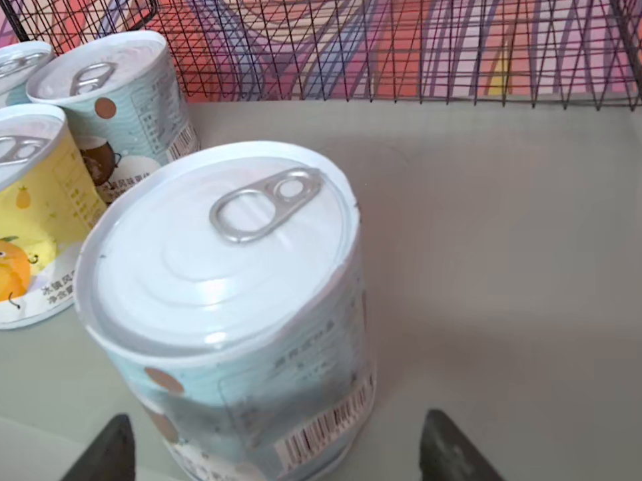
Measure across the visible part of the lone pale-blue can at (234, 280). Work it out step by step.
True size ≈ 9.5 cm
Edge pixels: (158, 170), (350, 449)
Size in pixels = √((350 - 158)² + (449 - 170)²) = 339 px
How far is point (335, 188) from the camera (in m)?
0.119
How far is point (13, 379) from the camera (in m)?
0.173
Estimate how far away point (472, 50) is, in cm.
39.4
